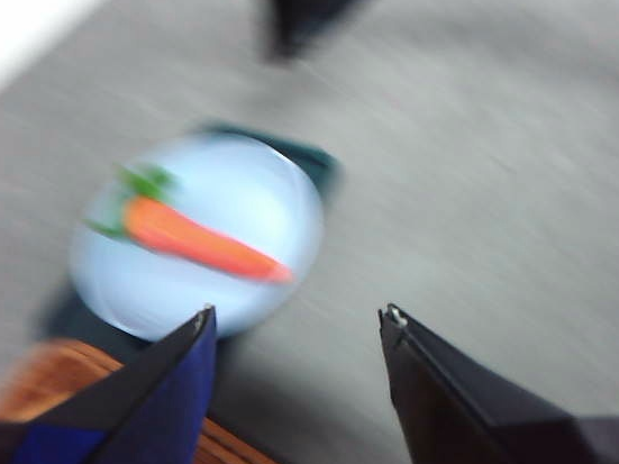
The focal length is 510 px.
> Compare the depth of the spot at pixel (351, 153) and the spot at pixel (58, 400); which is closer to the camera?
The spot at pixel (58, 400)
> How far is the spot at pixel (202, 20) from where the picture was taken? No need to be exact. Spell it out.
Six hundred seventy-nine millimetres
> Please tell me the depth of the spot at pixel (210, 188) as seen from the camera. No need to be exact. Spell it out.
Four hundred seventy-nine millimetres
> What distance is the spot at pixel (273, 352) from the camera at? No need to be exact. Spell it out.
Three hundred seventy-nine millimetres
